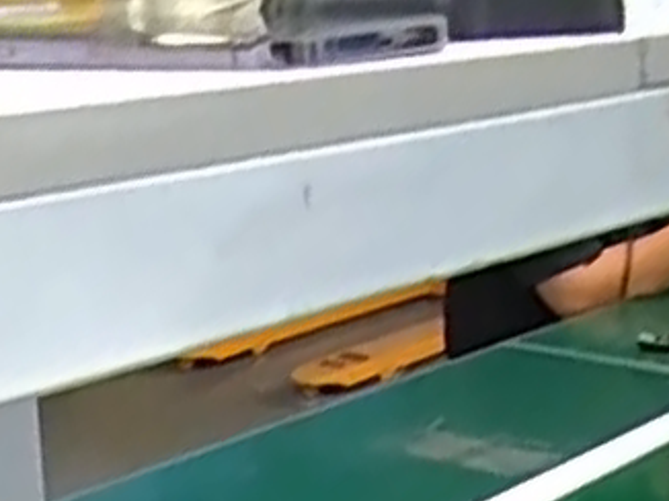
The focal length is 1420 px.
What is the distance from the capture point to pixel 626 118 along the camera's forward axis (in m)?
0.424

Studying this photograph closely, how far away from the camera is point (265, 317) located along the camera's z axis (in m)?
0.325

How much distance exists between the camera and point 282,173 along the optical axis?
32.4cm

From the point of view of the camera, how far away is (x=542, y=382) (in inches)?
59.15

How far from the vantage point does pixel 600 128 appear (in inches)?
16.26

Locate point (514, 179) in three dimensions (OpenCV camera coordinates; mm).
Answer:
(48, -19, 388)

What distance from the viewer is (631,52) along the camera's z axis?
1.425 ft

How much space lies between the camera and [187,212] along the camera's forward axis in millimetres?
307

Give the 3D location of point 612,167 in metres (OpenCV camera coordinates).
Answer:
(0.081, -0.024, 0.428)

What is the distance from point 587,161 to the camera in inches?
16.31

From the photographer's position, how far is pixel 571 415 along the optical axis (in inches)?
57.56

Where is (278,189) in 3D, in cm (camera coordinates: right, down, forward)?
(-1.3, -1.4, 32.3)

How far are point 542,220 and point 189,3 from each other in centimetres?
14.4
